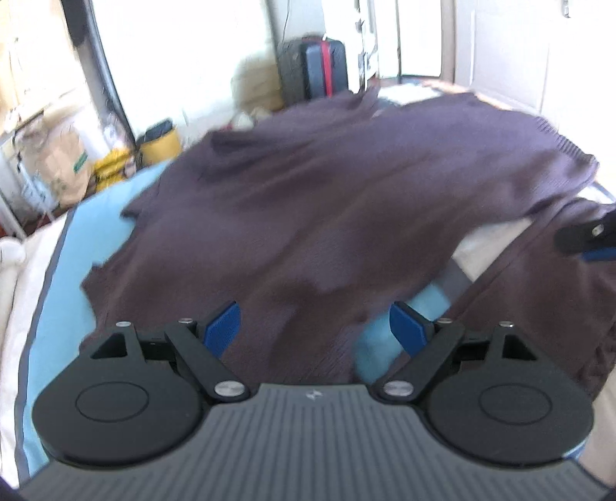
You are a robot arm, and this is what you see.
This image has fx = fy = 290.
The scene depth at the surface at (277, 209) is 27.9 cm.
The surface at (171, 83) sits 134.0 cm from the camera.
A string stretched from the surface at (142, 384) to the surface at (129, 49) would measure 178.7 cm.
Measured point to point, the surface at (305, 228) and the surface at (248, 113) are 176.8 cm apart.
Along the camera's viewing axis, the surface at (142, 384) is 5.7 cm out.
